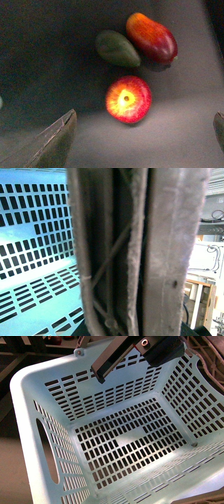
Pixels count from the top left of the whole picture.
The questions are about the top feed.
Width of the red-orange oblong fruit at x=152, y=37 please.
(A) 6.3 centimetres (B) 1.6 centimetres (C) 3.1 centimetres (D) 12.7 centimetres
A

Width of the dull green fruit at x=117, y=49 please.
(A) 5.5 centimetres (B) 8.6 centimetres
A

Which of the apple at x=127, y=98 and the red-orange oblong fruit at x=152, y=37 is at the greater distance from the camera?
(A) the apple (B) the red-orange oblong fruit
B

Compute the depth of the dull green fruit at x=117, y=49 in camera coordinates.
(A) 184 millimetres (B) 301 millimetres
B

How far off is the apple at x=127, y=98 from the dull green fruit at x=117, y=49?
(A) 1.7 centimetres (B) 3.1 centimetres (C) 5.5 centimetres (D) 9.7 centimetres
D

